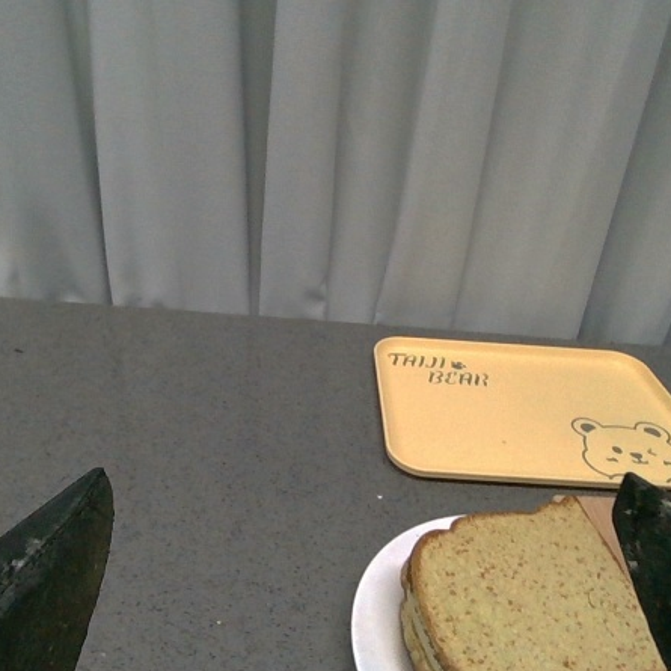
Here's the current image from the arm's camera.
Q1. Should a rope on the top slice @ (526, 603) be pulled leftwards to centre it in the frame?
A1. yes

Q2. Which side of centre would the top slice @ (526, 603) appear on in a copy of this photo wrongly mirrored left-to-right twice, left or right?
A2. right

